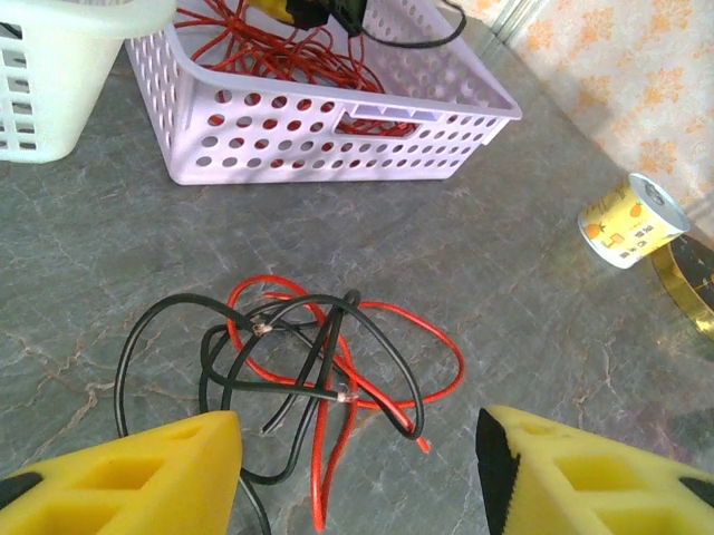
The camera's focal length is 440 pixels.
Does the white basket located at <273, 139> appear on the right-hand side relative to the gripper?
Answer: Nope.
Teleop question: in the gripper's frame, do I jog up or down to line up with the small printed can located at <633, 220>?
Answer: In the gripper's own frame, pointing straight at the small printed can located at <633, 220> requires the gripper to move down.
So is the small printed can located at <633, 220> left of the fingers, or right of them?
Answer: To reach the small printed can located at <633, 220>, the hand has to go right.
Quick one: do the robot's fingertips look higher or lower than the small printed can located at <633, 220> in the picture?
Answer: In the picture, the robot's fingertips appear lower than the small printed can located at <633, 220>.
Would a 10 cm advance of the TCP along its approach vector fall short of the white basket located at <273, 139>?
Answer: Yep.
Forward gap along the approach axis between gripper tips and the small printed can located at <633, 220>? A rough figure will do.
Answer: The fingertips would come level with the small printed can located at <633, 220> after a forward move of 0.32 m.
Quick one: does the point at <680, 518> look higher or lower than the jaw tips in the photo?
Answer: The point at <680, 518> is lower in the photo.
